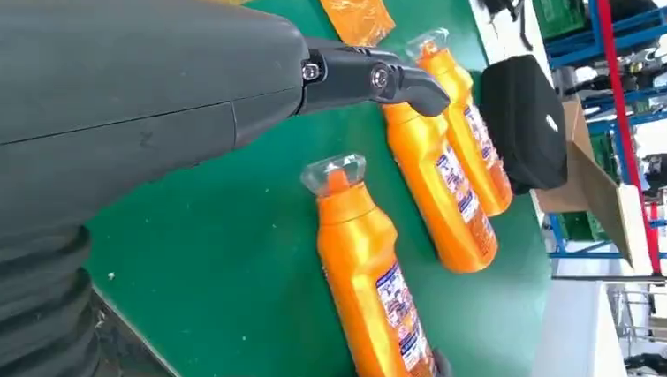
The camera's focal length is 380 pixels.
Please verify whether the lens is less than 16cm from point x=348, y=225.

nope

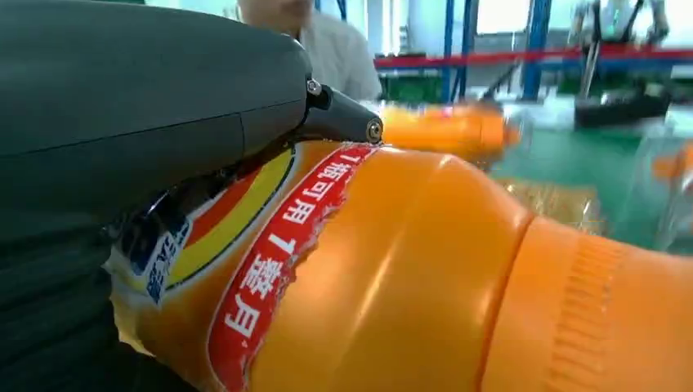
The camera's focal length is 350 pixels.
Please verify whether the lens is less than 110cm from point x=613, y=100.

yep

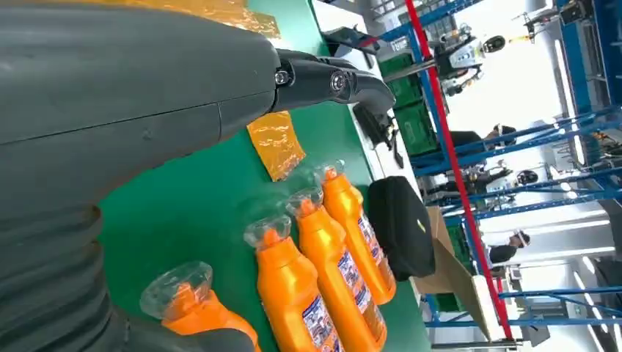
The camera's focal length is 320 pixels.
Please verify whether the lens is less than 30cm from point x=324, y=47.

nope

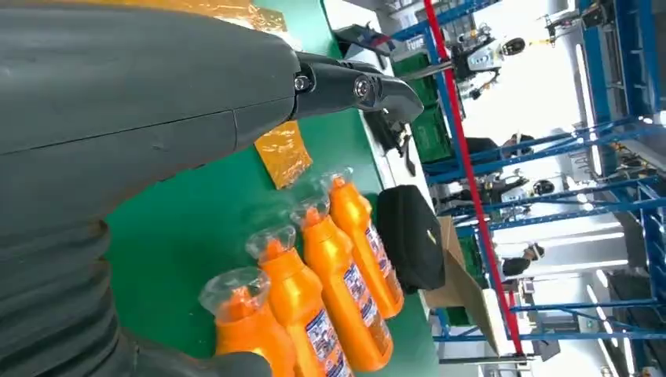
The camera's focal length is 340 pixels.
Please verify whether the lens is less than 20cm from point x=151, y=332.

nope

